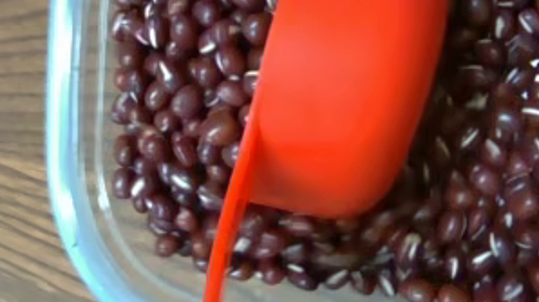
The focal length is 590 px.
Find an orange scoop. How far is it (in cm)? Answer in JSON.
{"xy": [359, 20], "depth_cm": 9.7}
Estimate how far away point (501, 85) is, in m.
0.12
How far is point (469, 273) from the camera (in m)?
0.12
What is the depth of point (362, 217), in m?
0.13
